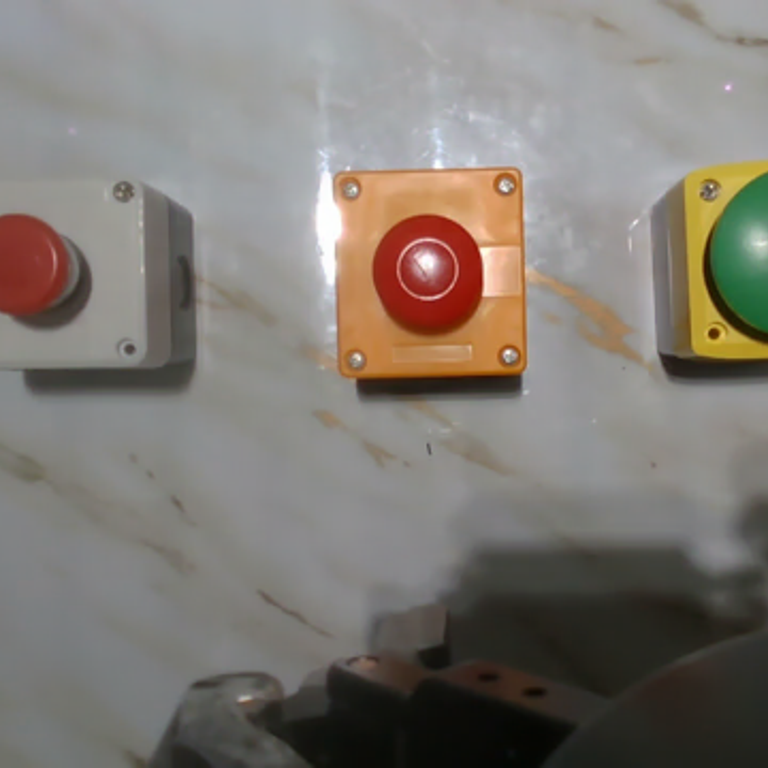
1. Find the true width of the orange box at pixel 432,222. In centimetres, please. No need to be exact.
7 centimetres
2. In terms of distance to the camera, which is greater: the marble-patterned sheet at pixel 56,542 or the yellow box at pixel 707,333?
the marble-patterned sheet
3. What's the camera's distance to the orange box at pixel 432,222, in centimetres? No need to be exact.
35 centimetres
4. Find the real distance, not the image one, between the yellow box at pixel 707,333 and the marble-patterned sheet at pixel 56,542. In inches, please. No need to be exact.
12 inches
